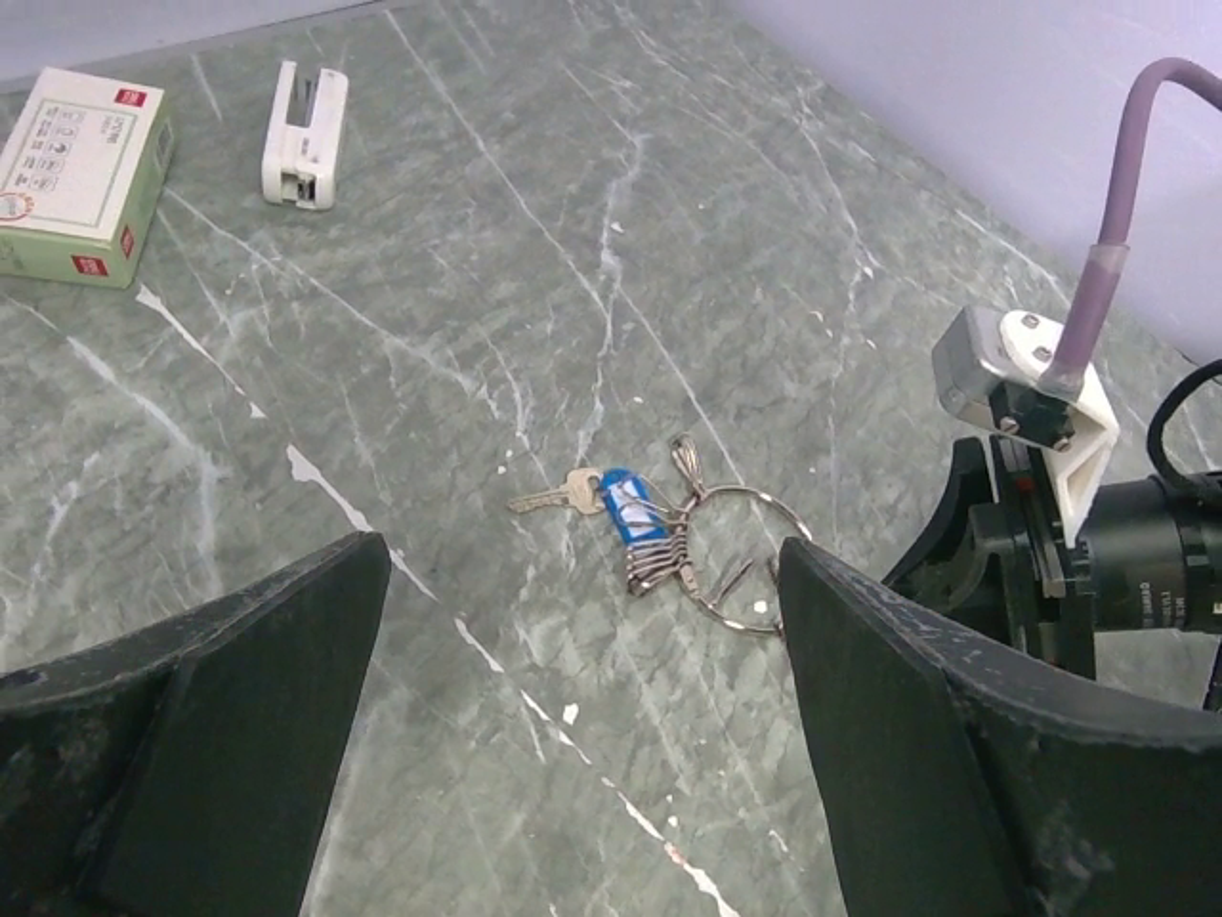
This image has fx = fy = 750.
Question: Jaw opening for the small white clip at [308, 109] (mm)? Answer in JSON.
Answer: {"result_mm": 39}

